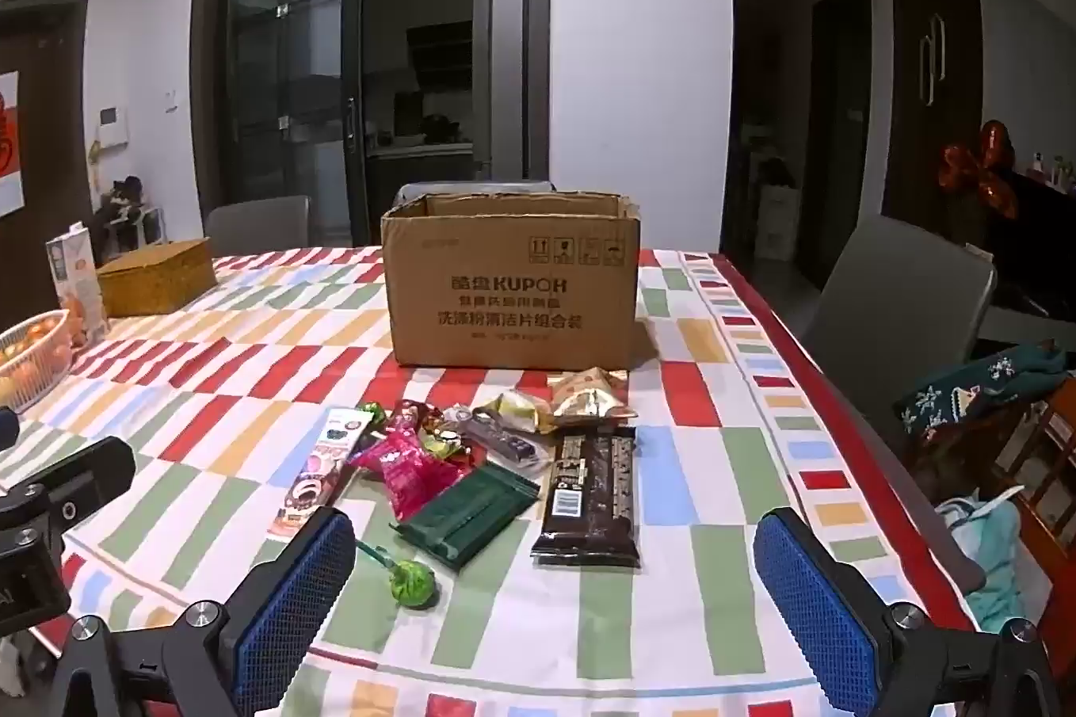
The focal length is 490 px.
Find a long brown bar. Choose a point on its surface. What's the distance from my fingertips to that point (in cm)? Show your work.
Where the fingertips would meet: at (558, 500), depth ≈ 12.9 cm
Long brown bar: at (591, 493), depth ≈ 30.6 cm
Ahead = object depth − fingertip depth = 30.6 − 12.9 = 17.7 cm
Right of the fingertips ≈ 2.2 cm
Down from the fingertips ≈ 4.5 cm
Total distance = √(ahead² + right² + down²) = √(17.7² + 2.2² + 4.5²) = 18.4 cm
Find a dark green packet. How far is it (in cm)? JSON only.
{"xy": [468, 512], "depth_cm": 29.6}
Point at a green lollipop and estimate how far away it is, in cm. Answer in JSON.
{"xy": [413, 581], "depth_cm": 23.3}
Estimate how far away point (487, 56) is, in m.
1.568
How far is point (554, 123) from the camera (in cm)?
146.1
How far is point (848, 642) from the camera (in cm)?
6.2
